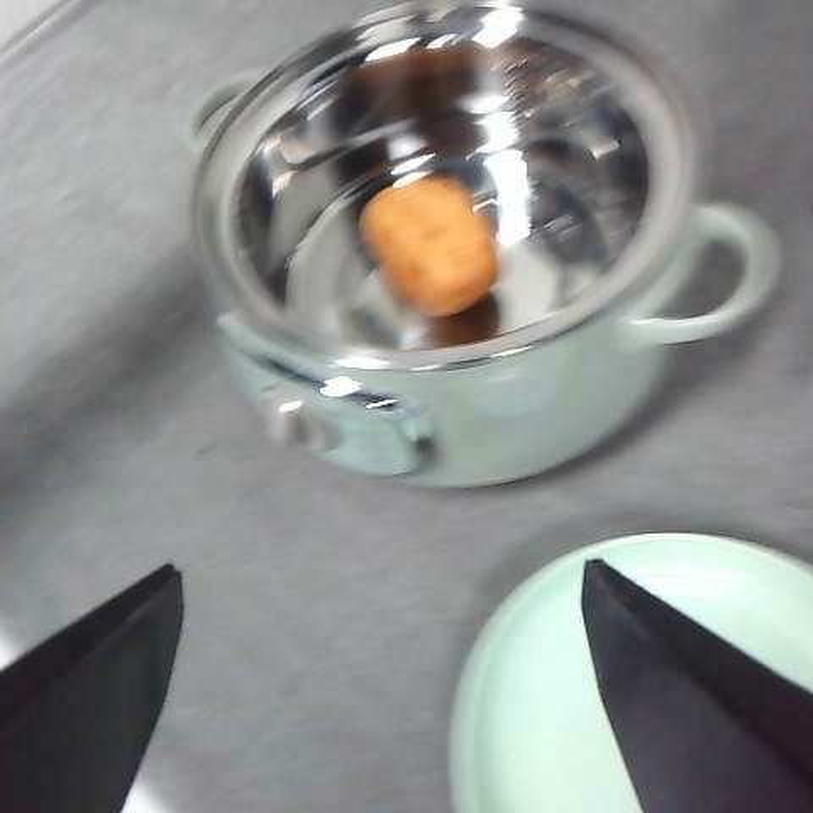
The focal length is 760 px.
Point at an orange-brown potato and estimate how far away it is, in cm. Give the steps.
Location: (431, 244)
Opposite edges: (403, 187), (468, 308)
Size in the image = √((468 − 403)² + (308 − 187)²) = 137 px
Physical size ≈ 7.4 cm
Depth = focal length × physical size ÷ size in the image = 760 × 7.4 ÷ 137 = 41.1 cm
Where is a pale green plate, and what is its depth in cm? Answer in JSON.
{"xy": [532, 749], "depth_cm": 34.1}
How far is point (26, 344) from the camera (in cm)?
53.5
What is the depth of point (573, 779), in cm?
33.3
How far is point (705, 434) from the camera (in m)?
0.409
